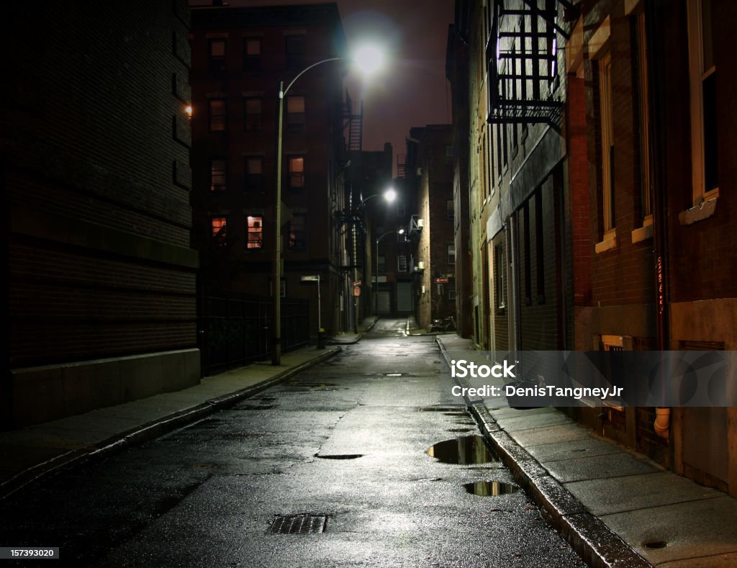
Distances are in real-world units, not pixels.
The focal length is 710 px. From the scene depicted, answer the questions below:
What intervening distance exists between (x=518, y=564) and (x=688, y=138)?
13.4ft

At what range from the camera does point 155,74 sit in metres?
14.9

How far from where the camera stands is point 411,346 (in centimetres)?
3528

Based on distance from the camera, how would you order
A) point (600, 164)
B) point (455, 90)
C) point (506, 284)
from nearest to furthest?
point (600, 164), point (506, 284), point (455, 90)

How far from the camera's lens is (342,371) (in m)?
21.7

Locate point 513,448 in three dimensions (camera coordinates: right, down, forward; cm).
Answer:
(172, 195, 845)

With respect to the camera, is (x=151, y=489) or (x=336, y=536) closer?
(x=336, y=536)

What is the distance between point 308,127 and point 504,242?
2585 cm

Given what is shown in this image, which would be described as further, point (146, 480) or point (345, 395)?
point (345, 395)

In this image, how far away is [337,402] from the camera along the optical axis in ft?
46.3

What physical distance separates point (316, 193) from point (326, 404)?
95.2 feet

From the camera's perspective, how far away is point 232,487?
709 cm

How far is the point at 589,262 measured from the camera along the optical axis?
34.3ft

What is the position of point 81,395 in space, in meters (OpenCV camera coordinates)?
(-4.54, 1.77, 11.32)

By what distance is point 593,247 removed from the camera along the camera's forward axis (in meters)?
9.50

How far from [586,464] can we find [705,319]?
215 centimetres

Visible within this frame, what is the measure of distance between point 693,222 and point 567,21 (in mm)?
5366

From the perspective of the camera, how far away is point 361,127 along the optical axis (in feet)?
159

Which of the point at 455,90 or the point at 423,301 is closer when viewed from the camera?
the point at 455,90

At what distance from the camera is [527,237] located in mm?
14914

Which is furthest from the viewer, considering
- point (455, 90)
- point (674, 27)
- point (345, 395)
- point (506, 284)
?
point (455, 90)

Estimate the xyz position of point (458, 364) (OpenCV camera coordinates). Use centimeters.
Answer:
(270, 243, 2153)

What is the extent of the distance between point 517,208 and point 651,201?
8.36m
